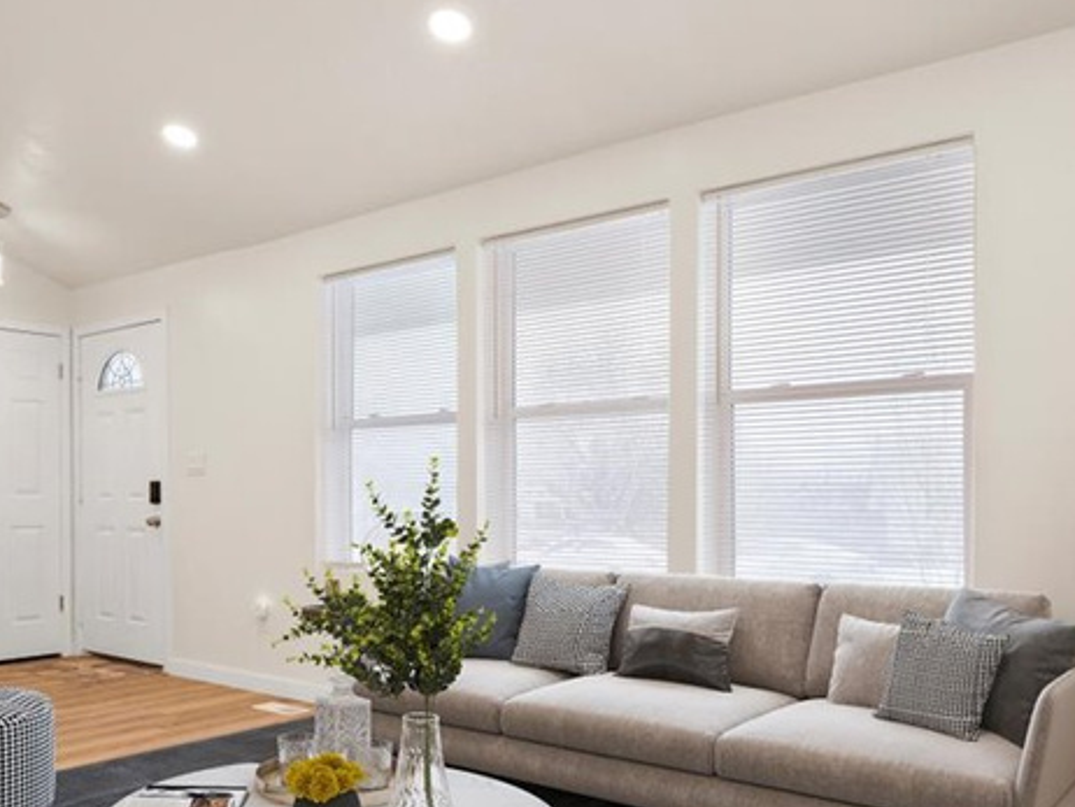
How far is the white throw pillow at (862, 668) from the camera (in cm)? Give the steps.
Endpoints: (869, 619), (853, 706)
Real size ≈ 29.8 cm
Apparent size = sqrt((869 - 853)^2 + (706 - 619)^2) = 88 px
Focal length ≈ 1040 px
Distance = focal length * real size / apparent size = 1040 * 29.8 / 88 = 352.2 cm
